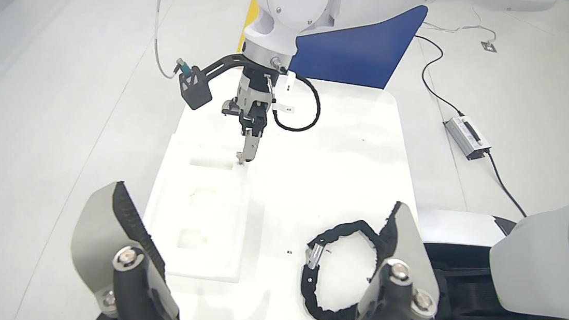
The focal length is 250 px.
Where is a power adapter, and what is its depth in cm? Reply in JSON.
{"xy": [473, 145], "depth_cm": 138.2}
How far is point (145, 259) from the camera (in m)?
0.085
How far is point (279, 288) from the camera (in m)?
0.468
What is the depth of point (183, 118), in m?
0.644
